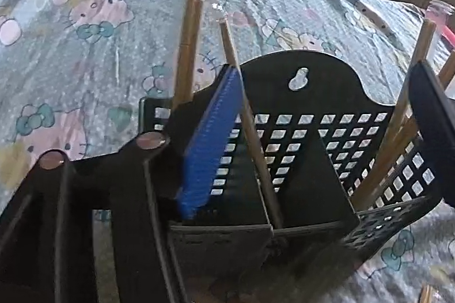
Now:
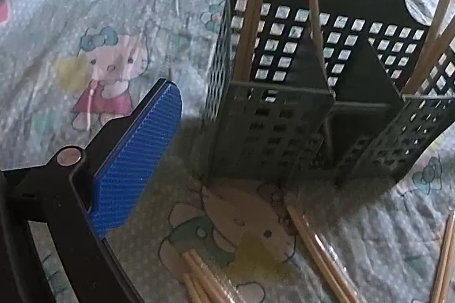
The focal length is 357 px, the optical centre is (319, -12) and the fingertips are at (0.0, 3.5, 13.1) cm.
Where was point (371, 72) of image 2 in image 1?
[320, 182]
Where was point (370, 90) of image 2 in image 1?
[319, 201]
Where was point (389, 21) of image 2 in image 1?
[343, 110]
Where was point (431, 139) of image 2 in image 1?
[400, 228]
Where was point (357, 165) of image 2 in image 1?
[315, 259]
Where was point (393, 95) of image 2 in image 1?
[345, 210]
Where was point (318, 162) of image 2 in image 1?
[270, 262]
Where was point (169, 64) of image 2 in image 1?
[109, 147]
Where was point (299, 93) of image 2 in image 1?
[231, 230]
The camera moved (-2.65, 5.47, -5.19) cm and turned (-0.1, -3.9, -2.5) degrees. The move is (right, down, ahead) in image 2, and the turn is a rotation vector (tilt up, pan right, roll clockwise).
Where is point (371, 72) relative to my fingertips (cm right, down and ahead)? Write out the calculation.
In image 1: (320, 182)
Lens distortion: too large to triangulate
Depth by eye ≈ 24.9 cm
Right of the camera ≈ 3.8 cm
Down from the camera ≈ 6.1 cm
Offset = (right, down, depth) − fingertips = (3.8, 6.1, 24.9) − (0.0, 3.5, 13.1) = (3.8, 2.6, 11.8) cm
If I closed now, would that point be between the fingertips? no
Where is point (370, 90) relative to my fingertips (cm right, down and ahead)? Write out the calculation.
In image 1: (319, 201)
Lens distortion: too large to triangulate
Depth by eye ≈ 24.3 cm
Right of the camera ≈ 3.6 cm
Down from the camera ≈ 7.3 cm
Offset = (right, down, depth) − fingertips = (3.6, 7.3, 24.3) − (0.0, 3.5, 13.1) = (3.6, 3.8, 11.2) cm
If I closed now, would that point be between the fingertips? no
